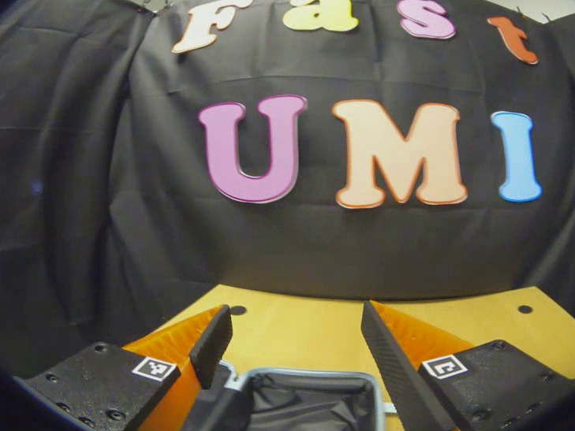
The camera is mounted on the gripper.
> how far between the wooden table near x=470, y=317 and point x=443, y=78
~0.73 meters
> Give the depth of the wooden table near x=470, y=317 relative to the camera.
~0.50 meters
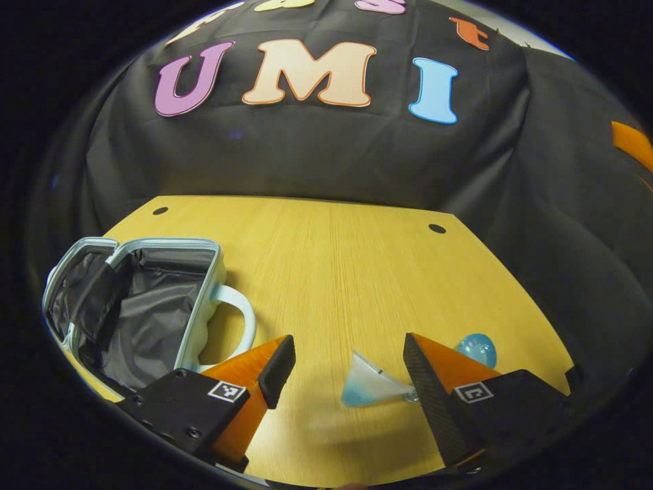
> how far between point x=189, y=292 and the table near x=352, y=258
~0.30 meters
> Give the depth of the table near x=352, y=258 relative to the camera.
~0.42 meters
